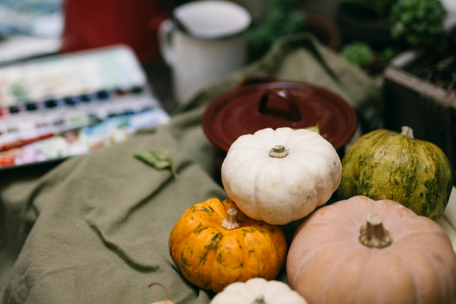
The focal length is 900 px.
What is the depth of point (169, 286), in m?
0.711
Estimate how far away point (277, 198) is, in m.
0.701
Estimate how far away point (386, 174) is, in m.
0.731
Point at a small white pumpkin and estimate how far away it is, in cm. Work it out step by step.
Location: (281, 174)
Endpoints: (222, 179), (341, 168)
Span in the image = √((341 - 222)² + (179 - 168)²) = 120 px
Real span ≈ 9.4 cm
Distance = focal length · real span / span in the image = 900 · 9.4 / 120 = 70.5 cm
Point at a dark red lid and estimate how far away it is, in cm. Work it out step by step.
Location: (277, 111)
Endpoints: (204, 111), (353, 111)
Span in the image = 353 - 204 = 149 px
Real span ≈ 13.6 cm
Distance = focal length · real span / span in the image = 900 · 13.6 / 149 = 82.1 cm
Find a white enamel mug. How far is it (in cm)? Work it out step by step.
Location: (204, 44)
Endpoints: (172, 88), (233, 2)
Span in the image = √((233 - 172)² + (88 - 2)²) = 105 px
Real span ≈ 11.3 cm
Distance = focal length · real span / span in the image = 900 · 11.3 / 105 = 96.9 cm
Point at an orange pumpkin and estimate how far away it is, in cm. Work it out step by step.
Location: (224, 245)
Endpoints: (169, 238), (285, 253)
Span in the image = √((285 - 169)² + (253 - 238)²) = 117 px
Real span ≈ 9.1 cm
Distance = focal length · real span / span in the image = 900 · 9.1 / 117 = 70.0 cm
